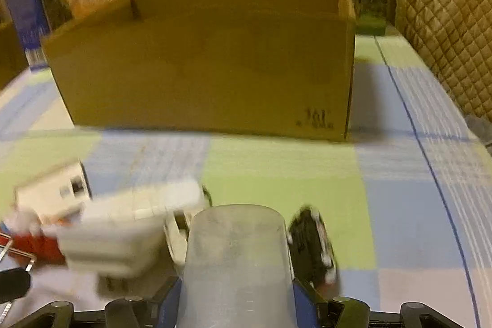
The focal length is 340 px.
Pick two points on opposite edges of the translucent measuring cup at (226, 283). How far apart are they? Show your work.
Real size ~ 4.2 cm
Edges: (182, 283), (291, 283)
Size in pixels = 291 - 182 = 109 px
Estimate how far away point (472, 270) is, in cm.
20.7
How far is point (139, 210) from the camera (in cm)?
26.6
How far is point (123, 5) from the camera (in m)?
0.430
